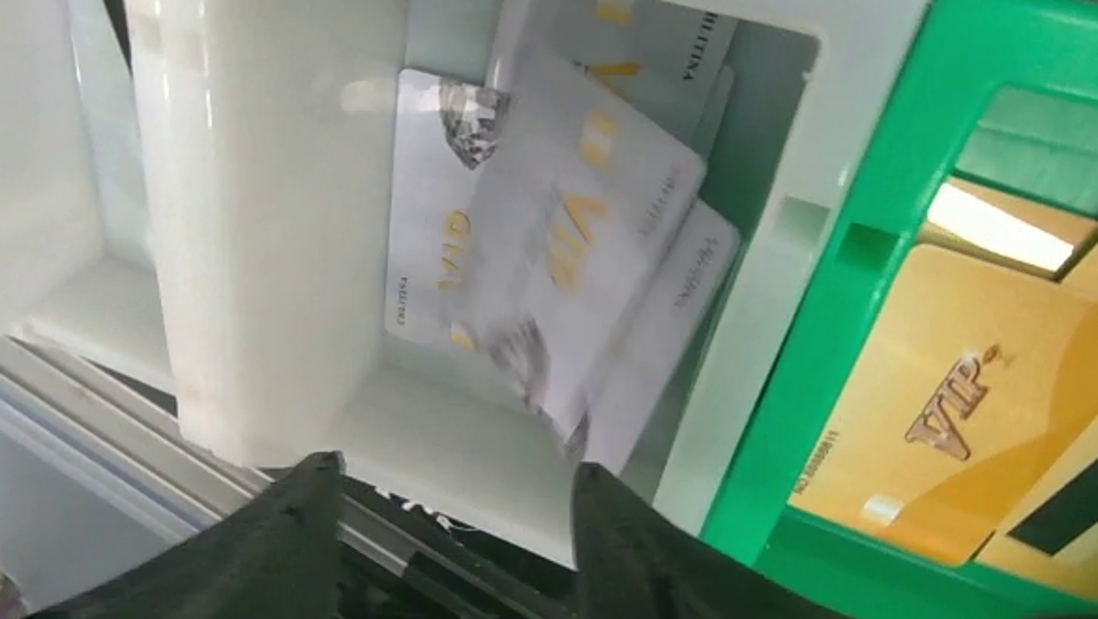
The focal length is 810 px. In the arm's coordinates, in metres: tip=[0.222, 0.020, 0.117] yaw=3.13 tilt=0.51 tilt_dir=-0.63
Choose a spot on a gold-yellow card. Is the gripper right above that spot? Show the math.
Gold-yellow card: at (1001, 355)
Spot straight below the gripper: (572, 311)
Error right in the image ≈ 0.096 m
Error up in the image ≈ 0.001 m
Image right, in the arm's axes = (cos(yaw), sin(yaw)) = (cos(3.13), sin(3.13)) = (-1.000, 0.012)
Image up, in the arm's axes = (-sin(yaw), cos(yaw)) = (-0.012, -1.000)
Move = error right * image right + error up * image up = 0.096 * (-1.000, 0.012) + 0.001 * (-0.012, -1.000) = (-0.096, 0.000) m
New position = tip + move = (0.222, 0.020) + (-0.096, 0.000) = (0.126, 0.020) m
Distance to move = sqrt((-0.096)^2 + 0.000^2) = 0.096 m
Lined up (within 0.02 m)? 0.096 >= 0.02, so no
